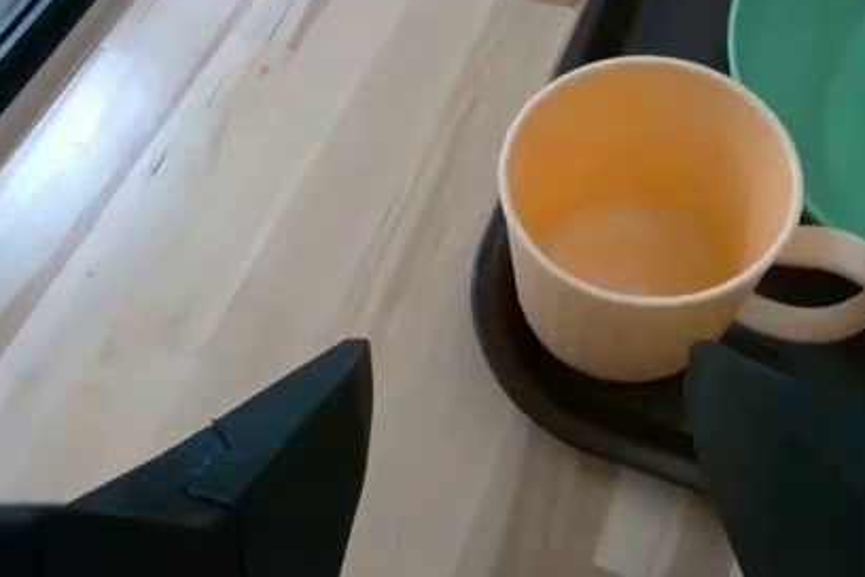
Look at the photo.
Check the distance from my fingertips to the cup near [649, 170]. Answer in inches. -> 6.2 inches
